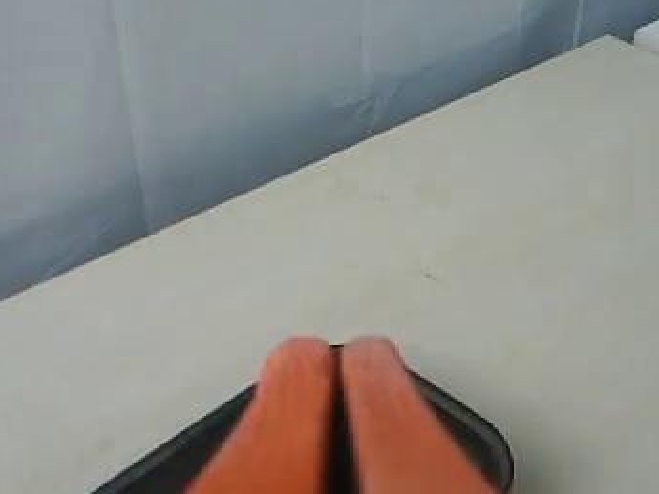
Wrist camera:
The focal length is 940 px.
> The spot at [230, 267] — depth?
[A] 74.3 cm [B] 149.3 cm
A
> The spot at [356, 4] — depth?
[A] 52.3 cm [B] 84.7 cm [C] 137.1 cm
B
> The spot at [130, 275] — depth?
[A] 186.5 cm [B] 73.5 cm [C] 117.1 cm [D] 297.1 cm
B
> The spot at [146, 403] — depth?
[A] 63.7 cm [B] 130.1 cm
A
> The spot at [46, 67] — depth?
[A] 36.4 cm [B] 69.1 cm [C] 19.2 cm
B
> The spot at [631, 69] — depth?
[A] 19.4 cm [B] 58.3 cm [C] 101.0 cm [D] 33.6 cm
C
